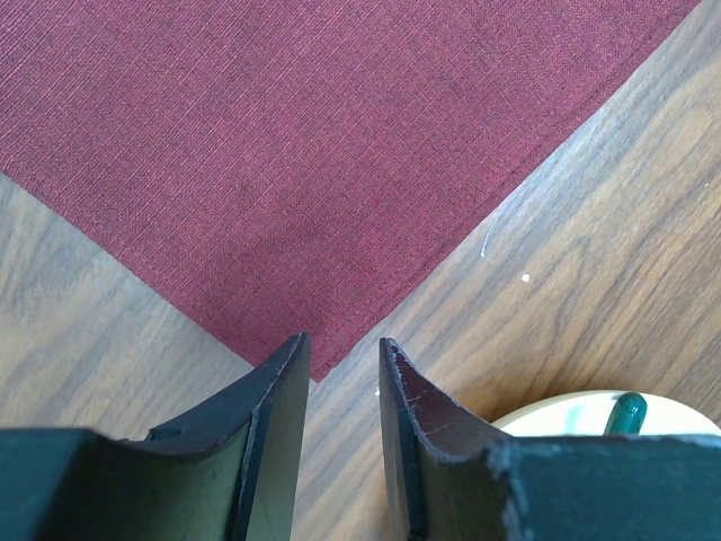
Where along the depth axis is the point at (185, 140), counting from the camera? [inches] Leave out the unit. 6.8
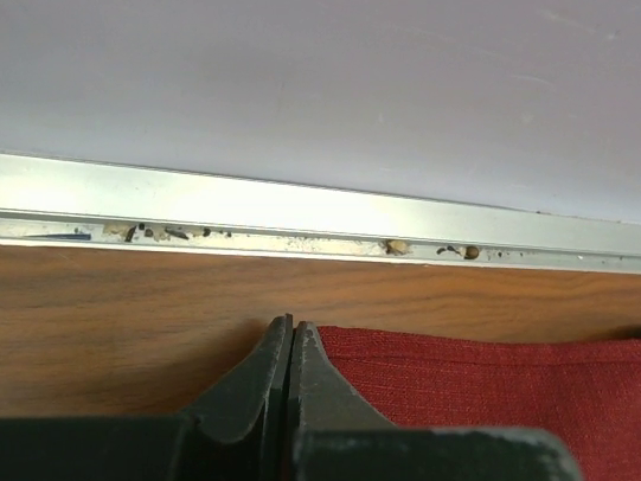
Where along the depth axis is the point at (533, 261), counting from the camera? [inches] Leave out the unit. 9.4
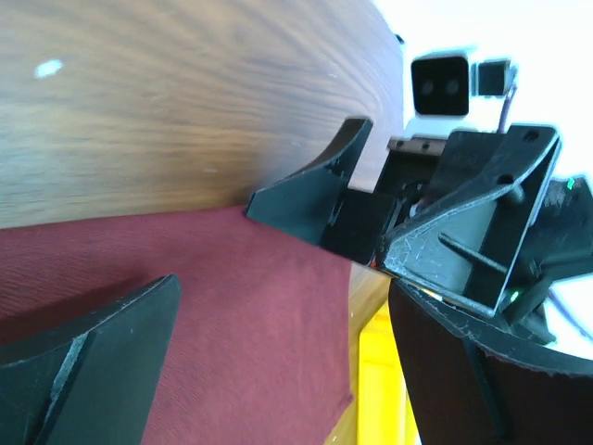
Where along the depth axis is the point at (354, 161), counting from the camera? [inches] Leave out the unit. 10.1
